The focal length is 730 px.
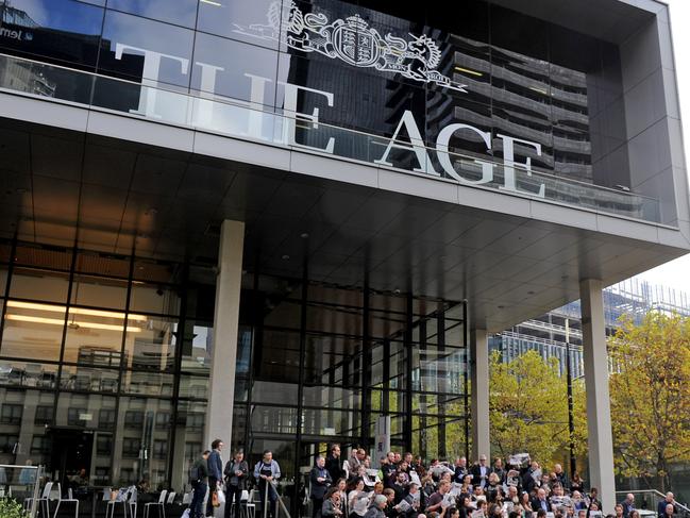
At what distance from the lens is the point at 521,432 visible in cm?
3856

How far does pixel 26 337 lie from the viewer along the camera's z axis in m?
21.0

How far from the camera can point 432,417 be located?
2412 centimetres

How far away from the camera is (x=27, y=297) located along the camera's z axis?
70.2ft

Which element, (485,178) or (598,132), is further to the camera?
(598,132)

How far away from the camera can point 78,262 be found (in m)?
22.0

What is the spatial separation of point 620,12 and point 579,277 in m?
7.99

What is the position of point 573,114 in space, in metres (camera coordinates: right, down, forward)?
(6.96, -4.40, 22.36)

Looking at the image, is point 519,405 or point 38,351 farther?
point 519,405

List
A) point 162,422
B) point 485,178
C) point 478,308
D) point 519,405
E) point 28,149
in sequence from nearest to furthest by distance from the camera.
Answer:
point 28,149 < point 485,178 < point 162,422 < point 478,308 < point 519,405

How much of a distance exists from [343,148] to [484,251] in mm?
5921

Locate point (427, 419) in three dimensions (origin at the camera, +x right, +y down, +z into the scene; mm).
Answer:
(2717, 5259, 24062)

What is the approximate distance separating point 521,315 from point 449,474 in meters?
12.7

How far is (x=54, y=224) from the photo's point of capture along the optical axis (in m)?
20.0

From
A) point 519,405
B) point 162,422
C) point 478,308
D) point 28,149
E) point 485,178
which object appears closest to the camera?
point 28,149

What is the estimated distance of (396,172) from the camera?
17.0 meters

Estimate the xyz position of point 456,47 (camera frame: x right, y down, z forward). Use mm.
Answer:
(3170, -6008, 20859)

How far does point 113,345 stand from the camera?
2170 centimetres

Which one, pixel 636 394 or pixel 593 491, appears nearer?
pixel 593 491

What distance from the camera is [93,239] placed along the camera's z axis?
69.1ft

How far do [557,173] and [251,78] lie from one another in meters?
9.34

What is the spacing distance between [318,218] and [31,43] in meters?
7.66

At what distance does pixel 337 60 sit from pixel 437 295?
9416 millimetres
